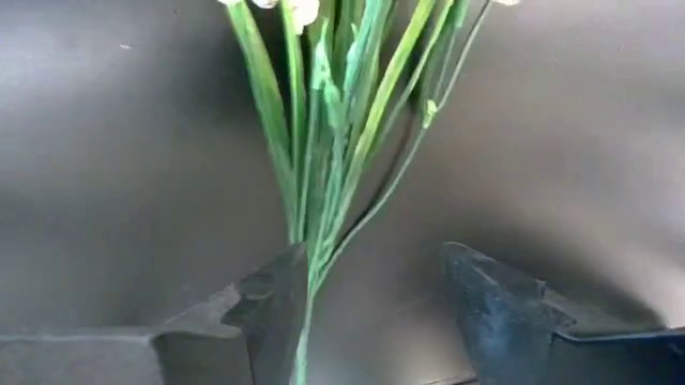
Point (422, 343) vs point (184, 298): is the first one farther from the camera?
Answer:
Yes.
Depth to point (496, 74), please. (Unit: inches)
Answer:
I'd say 5.6 inches.
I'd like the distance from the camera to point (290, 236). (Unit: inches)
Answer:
About 6.6 inches.
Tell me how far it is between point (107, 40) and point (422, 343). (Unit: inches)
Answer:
About 9.2 inches.
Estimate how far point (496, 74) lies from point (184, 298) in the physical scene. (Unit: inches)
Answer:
About 7.3 inches.
